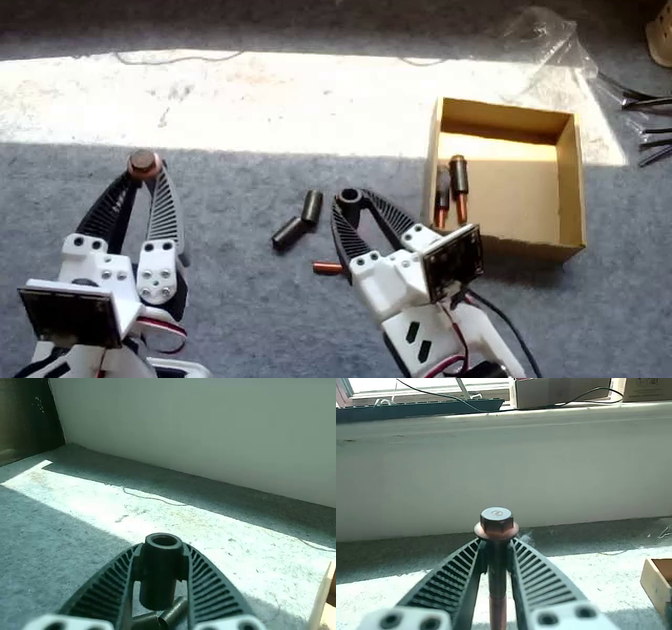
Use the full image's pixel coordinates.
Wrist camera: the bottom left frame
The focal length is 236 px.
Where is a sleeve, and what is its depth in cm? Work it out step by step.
Position in the image: (160, 569)
Endpoints: (159, 610), (166, 533)
Apparent size = √((166 − 159)² + (610 − 533)²) = 77 px
Actual size ≈ 3.9 cm
Distance = focal length × actual size ÷ apparent size = 236 × 3.9 ÷ 77 = 12.0 cm
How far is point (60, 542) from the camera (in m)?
0.36
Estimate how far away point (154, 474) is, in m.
0.55
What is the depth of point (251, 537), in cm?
36.4
